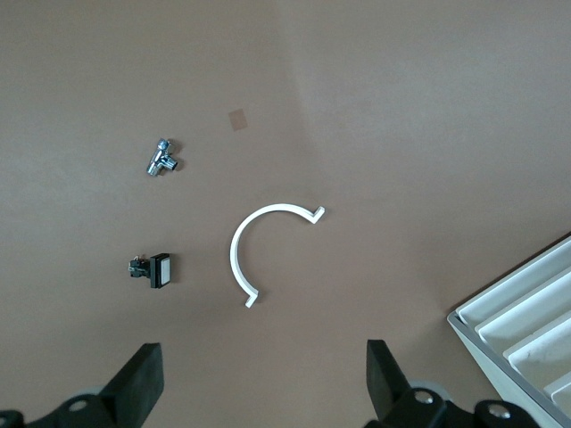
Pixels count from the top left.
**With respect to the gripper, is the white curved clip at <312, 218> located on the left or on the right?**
Right

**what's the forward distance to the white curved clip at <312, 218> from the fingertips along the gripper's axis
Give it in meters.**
Roughly 0.374 m

